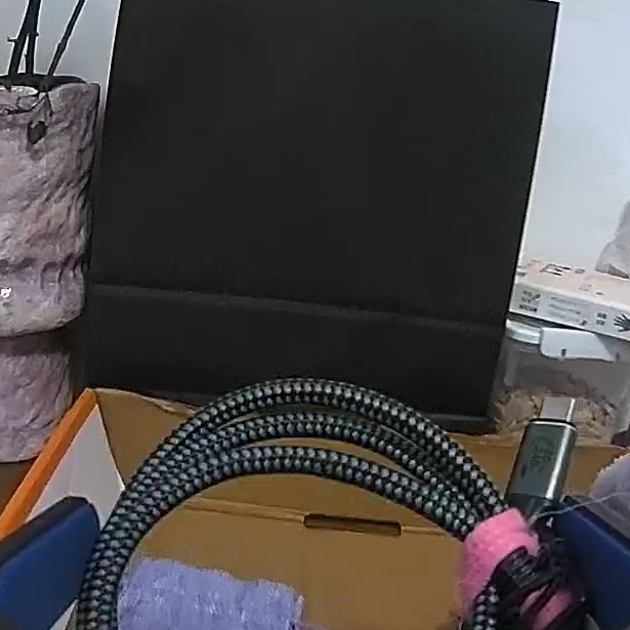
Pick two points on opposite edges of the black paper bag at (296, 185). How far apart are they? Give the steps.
Actual span ≈ 25.0 cm
Edge pixels: (97, 156), (525, 219)
Span in the image = √((525 - 97)² + (219 - 156)²) = 433 px
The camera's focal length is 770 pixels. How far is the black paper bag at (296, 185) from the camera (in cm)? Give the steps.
Depth = focal length · actual span / span in the image = 770 · 25.0 / 433 = 44.5 cm
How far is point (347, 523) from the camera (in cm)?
45.0
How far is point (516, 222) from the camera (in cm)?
43.9
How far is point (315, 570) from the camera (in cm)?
40.6
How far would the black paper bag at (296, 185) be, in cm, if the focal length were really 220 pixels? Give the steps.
Depth = focal length · actual span / span in the image = 220 · 25.0 / 433 = 12.7 cm
